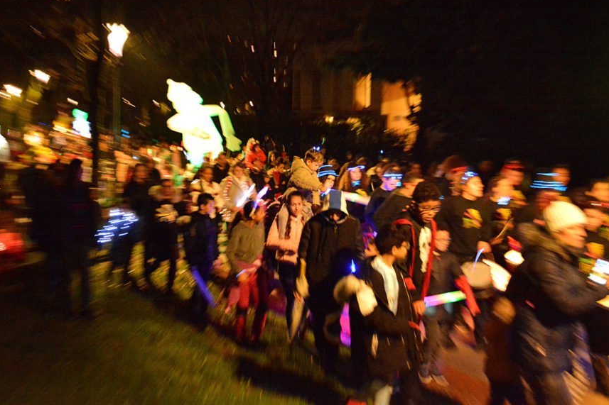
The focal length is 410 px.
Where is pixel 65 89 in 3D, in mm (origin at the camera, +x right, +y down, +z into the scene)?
(-9522, -4524, 16069)

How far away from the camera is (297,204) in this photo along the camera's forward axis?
188 inches

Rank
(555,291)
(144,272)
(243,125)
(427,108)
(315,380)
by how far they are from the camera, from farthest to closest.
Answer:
(243,125)
(427,108)
(144,272)
(315,380)
(555,291)

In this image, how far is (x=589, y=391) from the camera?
13.8ft

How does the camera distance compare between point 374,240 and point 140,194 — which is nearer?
point 374,240

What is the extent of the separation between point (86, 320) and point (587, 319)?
5618 mm

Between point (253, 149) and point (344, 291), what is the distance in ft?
27.5

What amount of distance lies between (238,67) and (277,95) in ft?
24.3

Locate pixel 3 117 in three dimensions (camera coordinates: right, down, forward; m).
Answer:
(-11.03, -3.13, 14.82)

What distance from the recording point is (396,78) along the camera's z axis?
38.5 ft

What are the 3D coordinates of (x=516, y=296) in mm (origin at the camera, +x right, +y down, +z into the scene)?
(1631, 727, 3217)

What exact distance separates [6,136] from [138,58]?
17.1 feet

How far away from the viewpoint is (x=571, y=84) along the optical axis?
27.0 ft

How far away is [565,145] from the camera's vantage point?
8.60 m

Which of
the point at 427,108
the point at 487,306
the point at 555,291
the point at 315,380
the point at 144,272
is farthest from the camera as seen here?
the point at 427,108

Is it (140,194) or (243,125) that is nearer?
(140,194)

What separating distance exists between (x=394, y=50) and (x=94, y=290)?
358 inches

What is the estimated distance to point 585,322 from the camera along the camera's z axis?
4.05m

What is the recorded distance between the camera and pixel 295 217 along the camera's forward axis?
15.8 ft

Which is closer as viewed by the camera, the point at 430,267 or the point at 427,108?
the point at 430,267

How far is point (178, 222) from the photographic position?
5952 mm

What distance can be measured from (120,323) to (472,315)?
14.1 feet

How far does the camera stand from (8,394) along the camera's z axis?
359 centimetres
